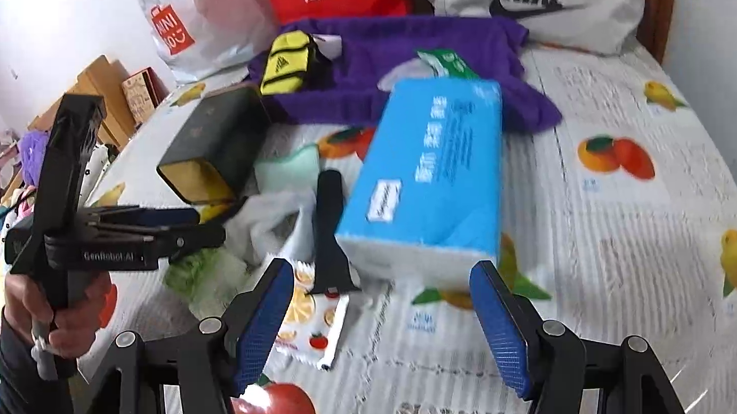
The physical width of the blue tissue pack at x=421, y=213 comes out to 0.084 m.
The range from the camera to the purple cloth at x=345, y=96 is 0.294 m.
